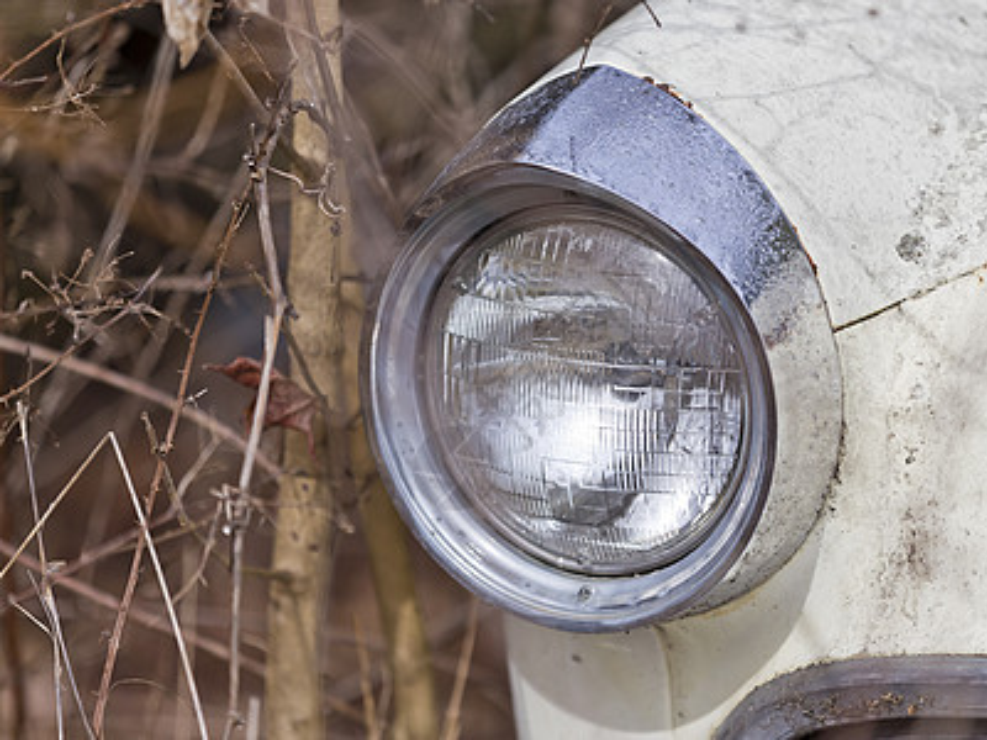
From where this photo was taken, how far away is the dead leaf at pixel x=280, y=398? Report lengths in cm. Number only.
121.2
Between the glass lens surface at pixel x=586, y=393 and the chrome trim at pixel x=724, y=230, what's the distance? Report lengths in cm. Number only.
11.0
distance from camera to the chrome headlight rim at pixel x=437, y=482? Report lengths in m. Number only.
1.053
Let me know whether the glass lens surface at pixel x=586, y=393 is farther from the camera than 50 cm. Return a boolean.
True
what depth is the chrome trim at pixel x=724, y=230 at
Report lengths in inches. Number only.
37.3
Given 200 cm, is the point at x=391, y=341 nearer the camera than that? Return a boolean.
True
